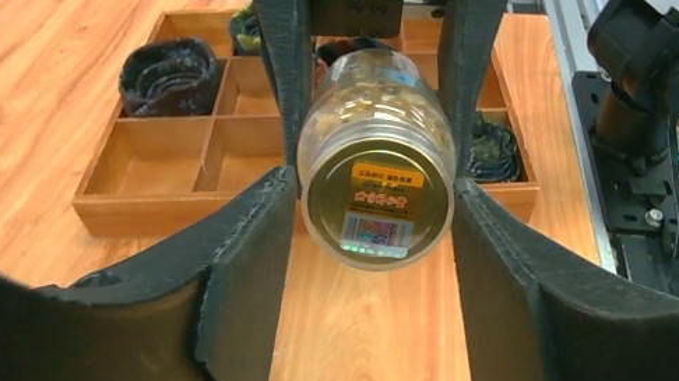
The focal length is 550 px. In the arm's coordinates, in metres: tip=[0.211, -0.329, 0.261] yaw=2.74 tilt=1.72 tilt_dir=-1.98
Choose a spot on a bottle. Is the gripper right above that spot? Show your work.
Bottle: at (375, 157)
Going straight down, the gripper lands at: (370, 184)
Offset right in the image ≈ 0.003 m
Offset up in the image ≈ -0.004 m
Image right, in the arm's axes = (cos(yaw), sin(yaw)) = (cos(2.74), sin(2.74)) = (-0.920, 0.391)
Image up, in the arm's axes = (-sin(yaw), cos(yaw)) = (-0.391, -0.920)
Move = offset right × image right + offset up × image up = 0.003 × (-0.920, 0.391) + (-0.004) × (-0.391, -0.920) = (-0.001, 0.005) m
Target = tip + move = (0.211, -0.329) + (-0.001, 0.005) = (0.210, -0.324) m
Distance to move = √((-0.001)² + 0.005²) = 0.005 m
Lined up (within 0.02 m)? 0.005 < 0.02, so yes
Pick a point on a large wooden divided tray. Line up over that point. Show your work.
Large wooden divided tray: at (161, 173)
Going straight down, the gripper lands at: (370, 184)
Offset right in the image ≈ -0.197 m
Offset up in the image ≈ 0.219 m
Image right, in the arm's axes = (cos(yaw), sin(yaw)) = (cos(2.74), sin(2.74)) = (-0.920, 0.391)
Image up, in the arm's axes = (-sin(yaw), cos(yaw)) = (-0.391, -0.920)
Move = offset right × image right + offset up × image up = -0.197 × (-0.920, 0.391) + 0.219 × (-0.391, -0.920) = (0.096, -0.279) m
Target = tip + move = (0.211, -0.329) + (0.096, -0.279) = (0.307, -0.608) m
Distance to move = √(0.096² + (-0.279)²) = 0.295 m
Lined up already (within 0.02 m)? 0.295 ≥ 0.02, so no
